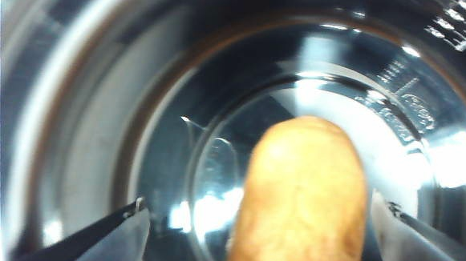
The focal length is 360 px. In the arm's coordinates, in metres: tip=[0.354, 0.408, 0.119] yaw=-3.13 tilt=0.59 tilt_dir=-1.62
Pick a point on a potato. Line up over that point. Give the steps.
Potato: at (297, 216)
Where the gripper would land: (262, 208)
Error right in the picture ≈ 0.012 m
Error up in the picture ≈ -0.003 m
Picture right, in the arm's axes = (cos(yaw), sin(yaw)) = (cos(-3.13), sin(-3.13)) = (-1.000, -0.012)
Picture up, in the arm's axes = (-sin(yaw), cos(yaw)) = (0.012, -1.000)
Move = error right * picture right + error up * picture up = 0.012 * (-1.000, -0.012) + (-0.003) * (0.012, -1.000) = (-0.012, 0.003) m
New position = tip + move = (0.354, 0.408) + (-0.012, 0.003) = (0.342, 0.411) m
Distance to move = sqrt((-0.012)^2 + 0.003^2) = 0.012 m
Lined up before the move (within 0.02 m)? 0.012 < 0.02, so yes
